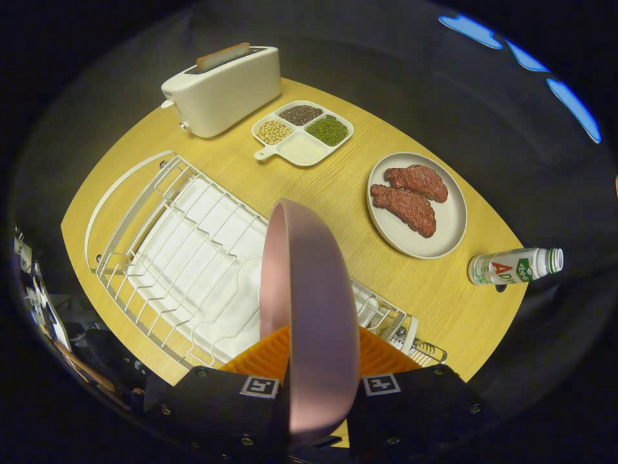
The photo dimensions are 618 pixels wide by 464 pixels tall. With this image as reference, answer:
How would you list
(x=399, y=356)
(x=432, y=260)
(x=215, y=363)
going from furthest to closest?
(x=432, y=260) > (x=215, y=363) > (x=399, y=356)

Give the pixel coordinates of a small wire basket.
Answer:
(418, 345)

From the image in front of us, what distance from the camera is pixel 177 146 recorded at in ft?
1.12

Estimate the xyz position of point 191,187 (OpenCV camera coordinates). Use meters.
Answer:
(-0.199, -0.088, 0.311)

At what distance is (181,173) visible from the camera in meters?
0.24

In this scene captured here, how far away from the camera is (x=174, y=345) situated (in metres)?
0.23

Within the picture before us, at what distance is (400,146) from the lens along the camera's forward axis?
371 mm

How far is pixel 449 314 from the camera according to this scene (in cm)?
27.8

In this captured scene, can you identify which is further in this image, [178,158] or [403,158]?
[403,158]

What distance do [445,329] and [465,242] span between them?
0.620ft

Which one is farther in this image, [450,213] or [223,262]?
[450,213]

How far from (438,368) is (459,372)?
39.3 cm

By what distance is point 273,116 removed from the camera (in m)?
0.35

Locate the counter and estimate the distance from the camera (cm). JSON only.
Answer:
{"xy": [347, 193], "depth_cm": 32.9}

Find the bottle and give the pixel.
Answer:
(514, 265)

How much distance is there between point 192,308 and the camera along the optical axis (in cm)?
25.9

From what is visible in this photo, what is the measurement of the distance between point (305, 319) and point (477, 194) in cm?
49.4

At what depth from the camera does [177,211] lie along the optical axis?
29.9 cm

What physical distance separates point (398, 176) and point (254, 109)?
1.065ft

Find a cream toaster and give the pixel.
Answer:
[221,90]

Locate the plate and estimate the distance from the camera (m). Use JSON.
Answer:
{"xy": [308, 309], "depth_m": 0.076}

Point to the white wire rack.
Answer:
[186, 258]

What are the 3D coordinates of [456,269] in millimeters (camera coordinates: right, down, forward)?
(261, 73, 303)
